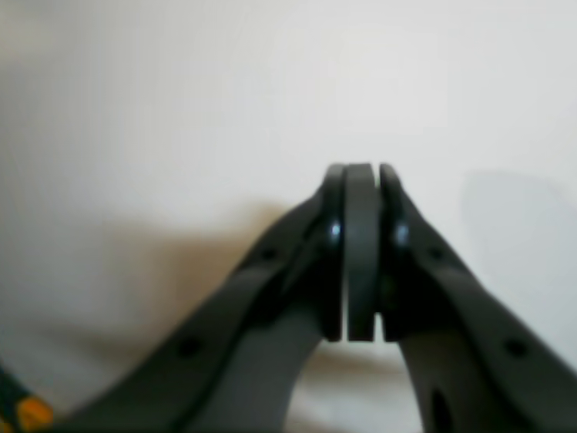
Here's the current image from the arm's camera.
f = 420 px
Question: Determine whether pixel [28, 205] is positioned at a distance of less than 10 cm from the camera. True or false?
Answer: False.

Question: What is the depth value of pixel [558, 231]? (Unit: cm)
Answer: That's 16.4 cm.

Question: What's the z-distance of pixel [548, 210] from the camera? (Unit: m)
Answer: The depth is 0.164 m.

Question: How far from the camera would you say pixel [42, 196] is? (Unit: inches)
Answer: About 11.9 in from the camera.

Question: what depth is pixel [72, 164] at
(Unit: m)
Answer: It's roughly 0.292 m from the lens.

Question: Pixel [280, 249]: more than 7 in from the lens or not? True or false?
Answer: False.

